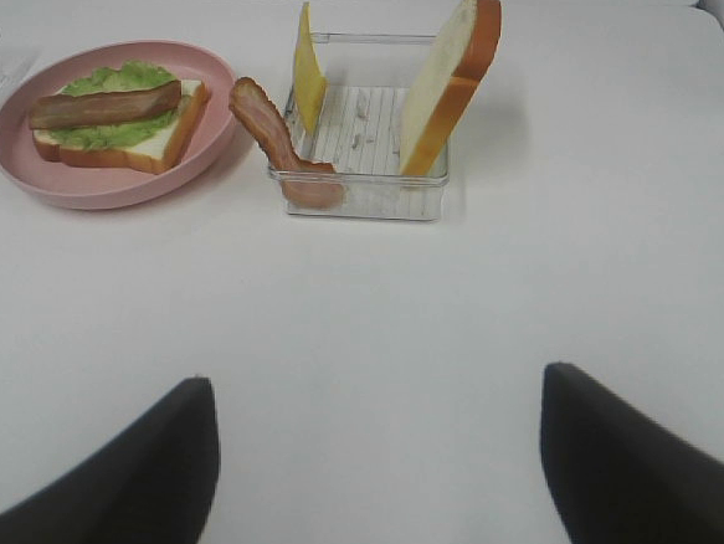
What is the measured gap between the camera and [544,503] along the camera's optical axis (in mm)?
344

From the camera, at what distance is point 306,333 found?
16.49 inches

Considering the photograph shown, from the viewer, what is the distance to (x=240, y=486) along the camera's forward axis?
1.175 ft

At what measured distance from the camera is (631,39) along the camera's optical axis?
618 mm

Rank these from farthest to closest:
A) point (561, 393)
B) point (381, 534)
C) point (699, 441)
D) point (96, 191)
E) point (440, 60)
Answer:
point (96, 191) → point (440, 60) → point (699, 441) → point (381, 534) → point (561, 393)

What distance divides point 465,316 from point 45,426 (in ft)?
0.89

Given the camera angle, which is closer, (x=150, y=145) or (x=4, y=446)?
(x=4, y=446)

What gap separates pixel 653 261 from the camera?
0.45 metres

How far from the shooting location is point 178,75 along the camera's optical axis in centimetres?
58.9

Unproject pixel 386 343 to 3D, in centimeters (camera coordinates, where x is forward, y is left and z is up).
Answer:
(41.1, -1.6, -4.7)

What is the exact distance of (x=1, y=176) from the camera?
525 mm

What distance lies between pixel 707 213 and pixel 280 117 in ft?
1.08

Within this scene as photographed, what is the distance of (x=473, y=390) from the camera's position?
388 millimetres

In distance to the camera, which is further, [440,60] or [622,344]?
[440,60]

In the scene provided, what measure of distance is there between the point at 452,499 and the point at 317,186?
0.762ft

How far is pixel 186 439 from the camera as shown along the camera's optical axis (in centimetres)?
10.2

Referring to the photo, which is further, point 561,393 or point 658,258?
point 658,258

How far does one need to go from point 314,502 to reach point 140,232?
250 mm

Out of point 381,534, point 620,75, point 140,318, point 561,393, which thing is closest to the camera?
point 561,393

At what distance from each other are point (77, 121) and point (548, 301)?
0.41 meters

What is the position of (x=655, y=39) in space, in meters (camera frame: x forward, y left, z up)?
(0.616, -0.293, 0.233)

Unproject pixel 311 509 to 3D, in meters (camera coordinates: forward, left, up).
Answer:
(0.349, 0.028, -0.131)

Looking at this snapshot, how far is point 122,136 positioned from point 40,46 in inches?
8.91
